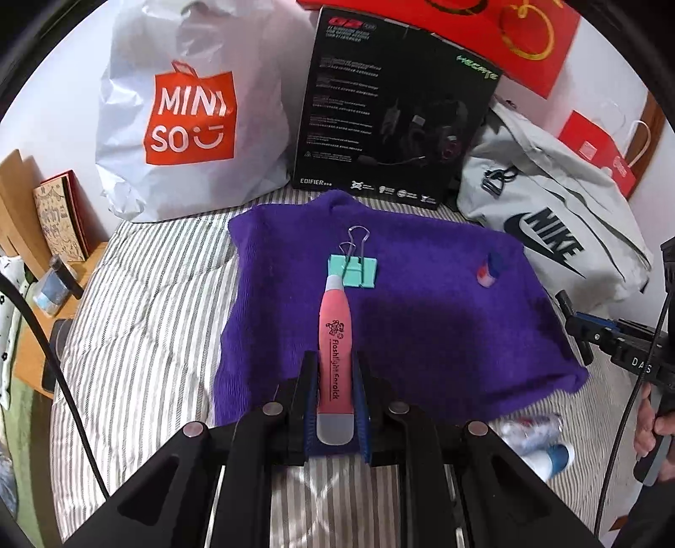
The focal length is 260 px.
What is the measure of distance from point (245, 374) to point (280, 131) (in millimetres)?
237

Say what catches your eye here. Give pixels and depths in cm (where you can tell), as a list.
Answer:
- white Miniso shopping bag [185, 122]: 14.8 cm
- black headset box [396, 122]: 23.8 cm
- pink pen [333, 362]: 11.6 cm
- striped bed [143, 320]: 18.4 cm
- red gift bag [523, 38]
- purple towel [422, 329]: 22.1 cm

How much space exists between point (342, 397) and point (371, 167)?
273 millimetres

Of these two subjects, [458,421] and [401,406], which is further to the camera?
[458,421]

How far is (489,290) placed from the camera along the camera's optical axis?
26.6 cm

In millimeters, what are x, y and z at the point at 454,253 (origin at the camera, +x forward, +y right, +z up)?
(282, 143, 47)

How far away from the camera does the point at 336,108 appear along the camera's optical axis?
22.4 cm

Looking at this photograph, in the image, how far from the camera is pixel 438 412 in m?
0.179

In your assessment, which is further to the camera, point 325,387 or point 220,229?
point 220,229

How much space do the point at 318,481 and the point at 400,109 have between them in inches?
13.72

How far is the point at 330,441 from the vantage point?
10.1 cm

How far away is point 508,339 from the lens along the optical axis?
23.1cm

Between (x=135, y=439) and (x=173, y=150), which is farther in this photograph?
(x=173, y=150)

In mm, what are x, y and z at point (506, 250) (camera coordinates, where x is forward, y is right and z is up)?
(284, 227, 57)

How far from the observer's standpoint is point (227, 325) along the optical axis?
163mm

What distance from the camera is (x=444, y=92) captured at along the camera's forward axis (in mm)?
200

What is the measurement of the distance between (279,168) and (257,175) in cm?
3.8

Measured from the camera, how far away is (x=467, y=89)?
0.630 ft
